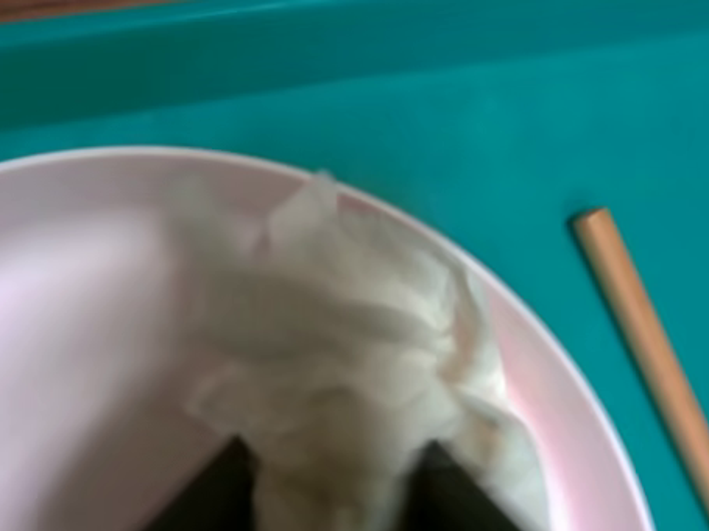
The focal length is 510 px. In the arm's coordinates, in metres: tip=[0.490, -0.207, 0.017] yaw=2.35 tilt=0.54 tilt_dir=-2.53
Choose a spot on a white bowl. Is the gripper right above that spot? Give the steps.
White bowl: pixel (19, 443)
Spot straight below the gripper: (333, 460)
Gap right in the picture ≈ -0.064 m
Gap up in the picture ≈ 0.001 m
Picture right, in the arm's axes = (cos(yaw), sin(yaw)) = (cos(2.35), sin(2.35)) = (-0.703, 0.711)
Picture up, in the arm's axes = (-sin(yaw), cos(yaw)) = (-0.711, -0.703)
Move = gap right × picture right + gap up × picture up = -0.064 × (-0.703, 0.711) + 0.001 × (-0.711, -0.703) = (0.044, -0.046) m
Goal = tip + move = (0.490, -0.207) + (0.044, -0.046) = (0.534, -0.253) m
Distance to move = √(0.044² + (-0.046)²) = 0.064 m
Lined up (within 0.02 m)? 0.064 ≥ 0.02, so no
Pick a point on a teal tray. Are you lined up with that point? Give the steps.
Teal tray: pixel (508, 111)
Spot straight below the gripper: (333, 460)
Gap right in the picture ≈ 0.043 m
Gap up in the picture ≈ 0.077 m
Picture right, in the arm's axes = (cos(yaw), sin(yaw)) = (cos(2.35), sin(2.35)) = (-0.703, 0.711)
Picture up, in the arm's axes = (-sin(yaw), cos(yaw)) = (-0.711, -0.703)
Move = gap right × picture right + gap up × picture up = 0.043 × (-0.703, 0.711) + 0.077 × (-0.711, -0.703) = (-0.085, -0.024) m
Goal = tip + move = (0.490, -0.207) + (-0.085, -0.024) = (0.405, -0.231) m
Distance to move = √((-0.085)² + (-0.024)²) = 0.088 m
Lined up (within 0.02 m)? 0.088 ≥ 0.02, so no
